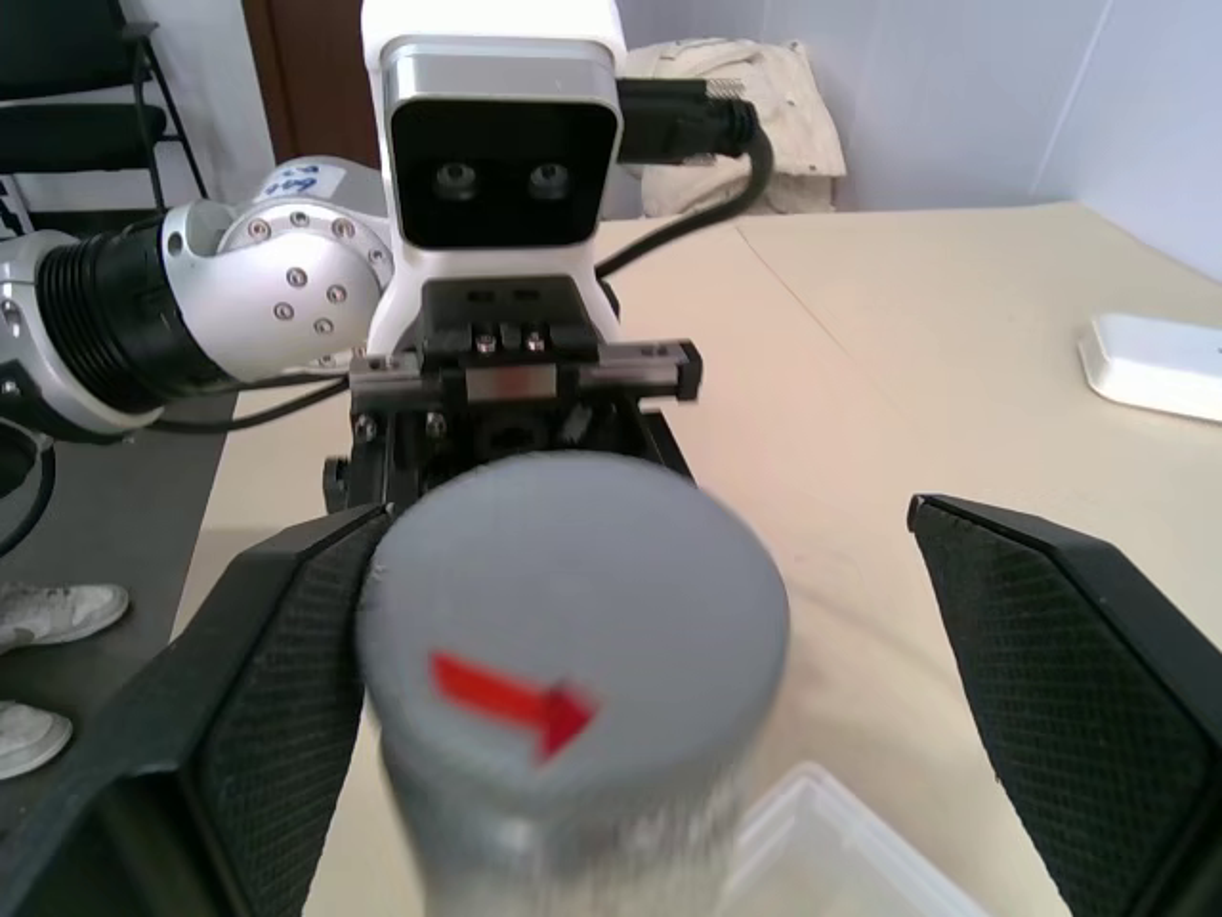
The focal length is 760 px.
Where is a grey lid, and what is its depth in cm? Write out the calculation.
Location: (587, 572)
Endpoints: (359, 650), (786, 607)
Size in the image = √((786 − 359)² + (650 − 607)²) = 429 px
Physical size ≈ 4.7 cm
Distance from the camera = focal length × physical size ÷ size in the image = 760 × 4.7 ÷ 429 = 8.3 cm
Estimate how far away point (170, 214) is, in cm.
23.0
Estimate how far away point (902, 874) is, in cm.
23.2
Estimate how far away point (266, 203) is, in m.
0.223
